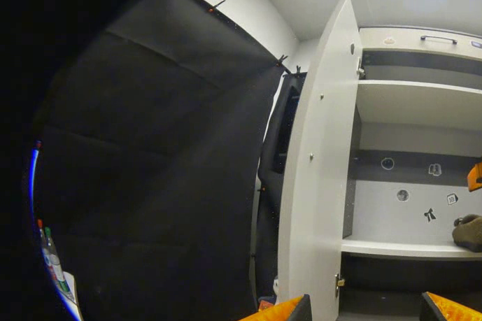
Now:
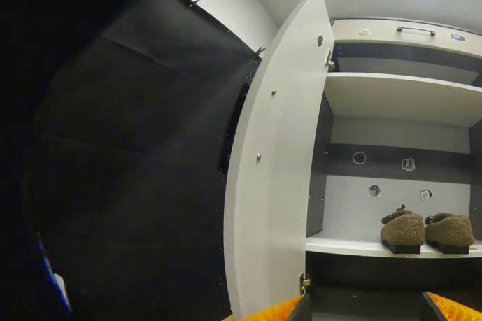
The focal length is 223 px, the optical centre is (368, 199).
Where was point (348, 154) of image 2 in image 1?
[377, 160]
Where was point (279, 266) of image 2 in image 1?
[320, 266]
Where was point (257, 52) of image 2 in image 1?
[280, 59]
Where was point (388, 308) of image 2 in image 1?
[418, 308]
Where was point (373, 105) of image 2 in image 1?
[401, 112]
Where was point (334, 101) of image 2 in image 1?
[363, 108]
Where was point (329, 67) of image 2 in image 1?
[360, 74]
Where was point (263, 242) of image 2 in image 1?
[310, 239]
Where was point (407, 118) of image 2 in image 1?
[432, 124]
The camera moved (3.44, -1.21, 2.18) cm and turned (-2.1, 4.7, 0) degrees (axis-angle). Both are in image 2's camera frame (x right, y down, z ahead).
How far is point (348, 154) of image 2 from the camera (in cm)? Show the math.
Match in image 1: (377, 160)
Lens distortion: too large to triangulate
Depth ≈ 74.7 cm
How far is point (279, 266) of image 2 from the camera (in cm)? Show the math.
Match in image 1: (320, 266)
Lens distortion: too large to triangulate
Depth ≈ 30.9 cm
